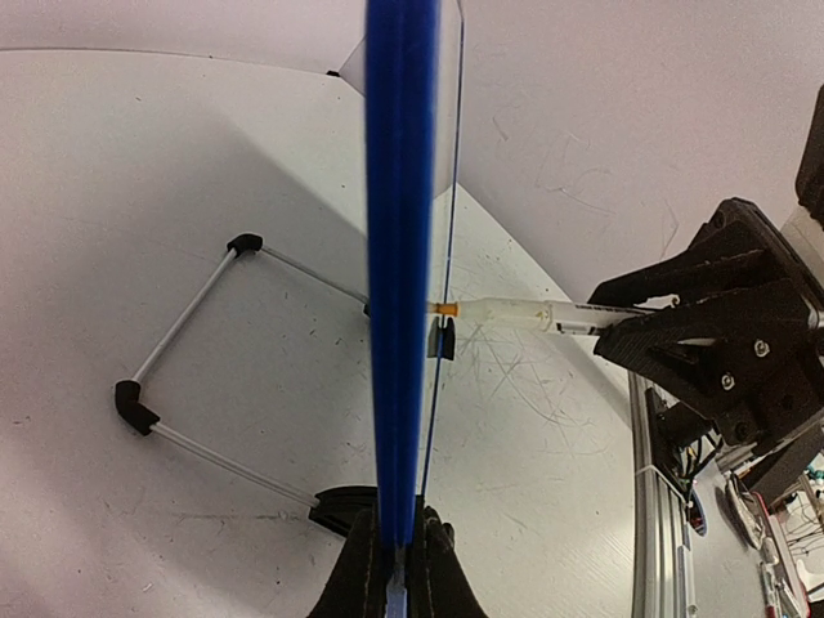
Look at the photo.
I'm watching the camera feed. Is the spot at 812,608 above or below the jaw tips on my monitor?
below
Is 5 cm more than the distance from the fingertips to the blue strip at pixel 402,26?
no
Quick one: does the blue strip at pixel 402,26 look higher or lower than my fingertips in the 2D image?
higher
